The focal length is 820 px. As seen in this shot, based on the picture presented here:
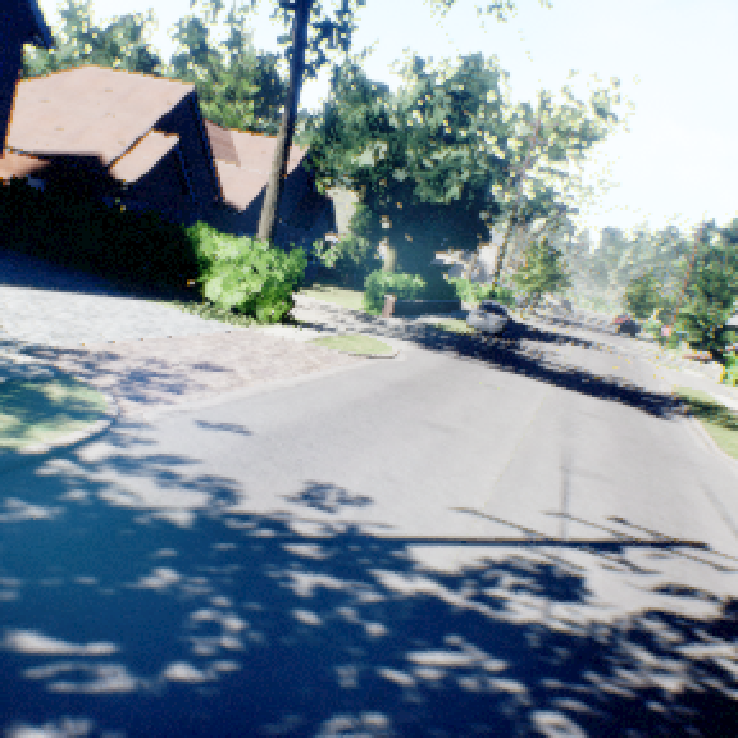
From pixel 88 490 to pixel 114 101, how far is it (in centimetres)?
2887

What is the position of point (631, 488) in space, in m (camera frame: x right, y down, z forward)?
(4.59, 2.07, 15.21)

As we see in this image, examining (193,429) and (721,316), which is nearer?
(193,429)

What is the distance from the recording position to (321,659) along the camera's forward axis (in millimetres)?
6332

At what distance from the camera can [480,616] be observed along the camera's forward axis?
26.1ft

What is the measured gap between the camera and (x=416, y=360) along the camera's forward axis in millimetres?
25345

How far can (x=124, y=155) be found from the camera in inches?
1207

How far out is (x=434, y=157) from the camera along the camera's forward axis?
43.0 meters

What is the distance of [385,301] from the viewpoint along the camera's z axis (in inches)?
1480

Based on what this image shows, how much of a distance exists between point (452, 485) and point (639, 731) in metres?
5.67

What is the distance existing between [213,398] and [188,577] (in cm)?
672

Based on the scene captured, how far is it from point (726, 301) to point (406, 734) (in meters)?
67.5

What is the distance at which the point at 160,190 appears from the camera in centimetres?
3251

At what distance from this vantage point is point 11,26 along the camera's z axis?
22301 mm

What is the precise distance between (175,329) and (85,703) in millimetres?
15183

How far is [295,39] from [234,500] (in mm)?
18820

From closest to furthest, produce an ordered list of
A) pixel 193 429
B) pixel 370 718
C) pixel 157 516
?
pixel 370 718 → pixel 157 516 → pixel 193 429

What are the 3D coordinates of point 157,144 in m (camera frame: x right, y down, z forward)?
(-8.43, -8.90, 31.34)

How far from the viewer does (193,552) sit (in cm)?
755

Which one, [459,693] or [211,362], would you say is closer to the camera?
[459,693]

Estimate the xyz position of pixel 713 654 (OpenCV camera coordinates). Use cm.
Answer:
(333, 277, 857)

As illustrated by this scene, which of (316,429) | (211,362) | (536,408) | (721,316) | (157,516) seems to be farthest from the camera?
(721,316)

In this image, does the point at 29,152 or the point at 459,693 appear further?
the point at 29,152
